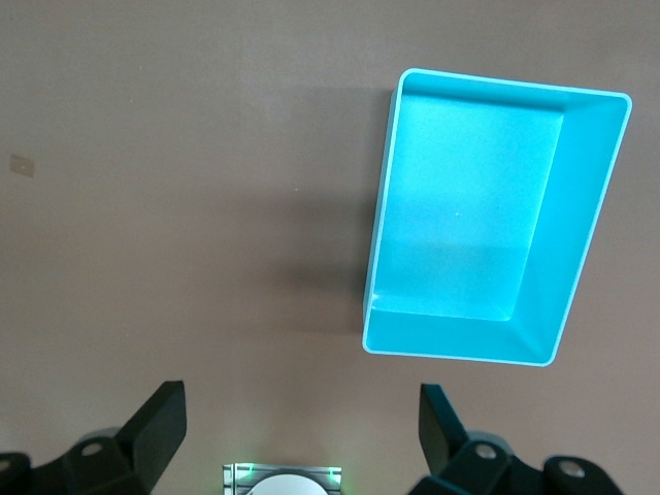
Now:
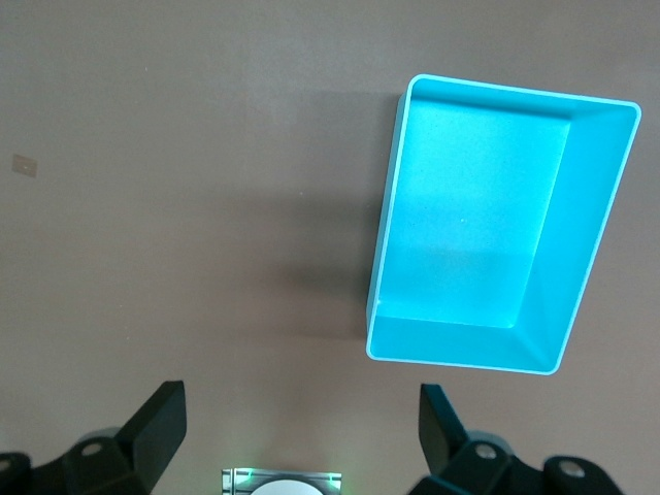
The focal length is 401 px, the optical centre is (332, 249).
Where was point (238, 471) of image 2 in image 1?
[239, 466]
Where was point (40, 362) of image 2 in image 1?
[41, 360]
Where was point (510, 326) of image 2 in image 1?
[507, 319]
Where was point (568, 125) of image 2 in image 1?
[561, 117]
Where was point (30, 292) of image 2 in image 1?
[30, 291]
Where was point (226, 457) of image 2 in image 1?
[226, 452]
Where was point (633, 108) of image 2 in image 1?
[624, 99]
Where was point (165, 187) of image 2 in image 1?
[161, 185]
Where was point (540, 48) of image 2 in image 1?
[532, 41]
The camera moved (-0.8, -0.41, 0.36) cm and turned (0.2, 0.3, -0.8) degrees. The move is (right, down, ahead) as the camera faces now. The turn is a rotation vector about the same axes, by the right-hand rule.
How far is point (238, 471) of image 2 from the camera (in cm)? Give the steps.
Same point in image 1: (239, 466)
Lens distortion: small
Without the rotation = (239, 466) rotated by (-0.2, -0.3, 0.8) degrees = (234, 467)
Disparity in x = 234 - 238 = -4 px, too small to triangulate
Depth by eye ≈ 65.2 cm
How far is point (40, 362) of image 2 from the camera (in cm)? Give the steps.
Same point in image 1: (41, 360)
Lens distortion: small
Without the rotation = (41, 360) rotated by (-0.2, -0.3, 0.8) degrees = (36, 358)
Disparity in x = 36 - 40 = -4 px, too small to triangulate
Depth by eye ≈ 58.7 cm
